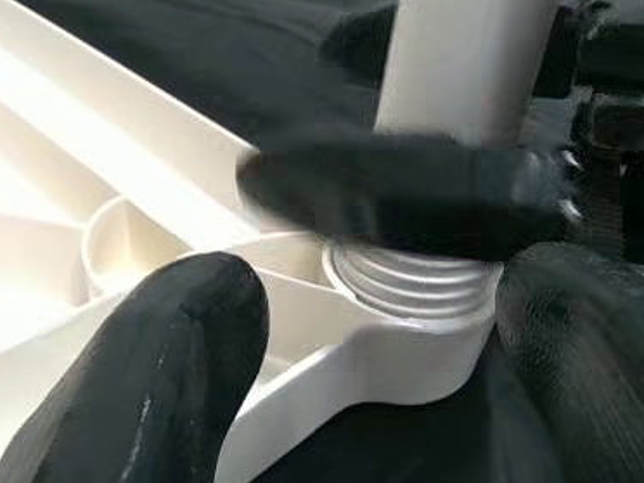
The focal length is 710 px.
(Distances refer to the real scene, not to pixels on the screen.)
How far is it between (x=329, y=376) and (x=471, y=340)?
3.9cm

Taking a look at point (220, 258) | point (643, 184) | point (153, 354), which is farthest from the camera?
point (643, 184)

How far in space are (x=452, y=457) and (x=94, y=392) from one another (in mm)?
149

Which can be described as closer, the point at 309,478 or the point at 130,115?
the point at 309,478

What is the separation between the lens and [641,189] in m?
0.15

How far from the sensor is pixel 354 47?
20.5cm

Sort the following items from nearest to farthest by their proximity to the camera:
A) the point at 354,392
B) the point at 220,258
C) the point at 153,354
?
the point at 153,354 → the point at 220,258 → the point at 354,392

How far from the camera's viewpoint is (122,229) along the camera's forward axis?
0.20 metres

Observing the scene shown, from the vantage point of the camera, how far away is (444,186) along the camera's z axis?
0.13 meters

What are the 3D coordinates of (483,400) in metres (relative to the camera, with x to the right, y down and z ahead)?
(0.048, 0.047, 0.210)

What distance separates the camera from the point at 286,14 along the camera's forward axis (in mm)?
450

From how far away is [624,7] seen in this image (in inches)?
5.82

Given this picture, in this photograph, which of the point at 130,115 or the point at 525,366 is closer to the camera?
the point at 525,366

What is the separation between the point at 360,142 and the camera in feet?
0.47

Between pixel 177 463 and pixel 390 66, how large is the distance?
123 mm

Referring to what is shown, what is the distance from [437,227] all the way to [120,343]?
0.08 m

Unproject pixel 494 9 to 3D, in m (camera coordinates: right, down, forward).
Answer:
(0.036, -0.048, 0.146)

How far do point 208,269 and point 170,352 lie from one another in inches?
0.87

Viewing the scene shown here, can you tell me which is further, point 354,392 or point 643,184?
point 354,392

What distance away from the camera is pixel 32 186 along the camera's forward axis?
24.5 cm

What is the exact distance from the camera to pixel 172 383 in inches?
2.62

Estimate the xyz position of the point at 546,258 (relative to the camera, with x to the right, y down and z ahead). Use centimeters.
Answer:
(2.7, 0.2, 8.7)
